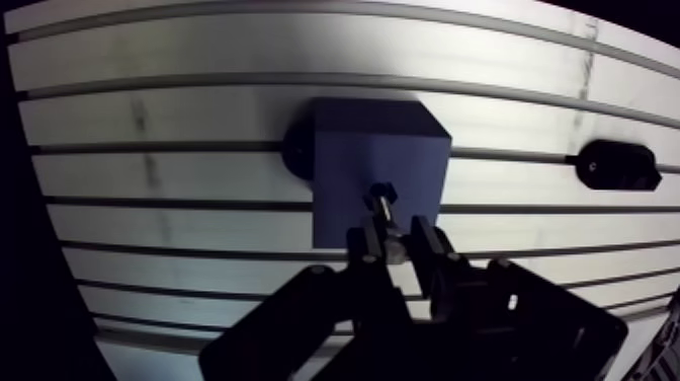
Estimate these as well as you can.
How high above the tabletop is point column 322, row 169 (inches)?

2.8 in

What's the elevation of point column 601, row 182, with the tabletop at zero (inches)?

0.6 in

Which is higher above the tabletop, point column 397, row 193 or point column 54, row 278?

point column 397, row 193

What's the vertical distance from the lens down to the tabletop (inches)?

10.2 in

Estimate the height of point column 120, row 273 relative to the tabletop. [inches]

0.0 in

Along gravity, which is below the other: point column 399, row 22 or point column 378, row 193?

point column 399, row 22

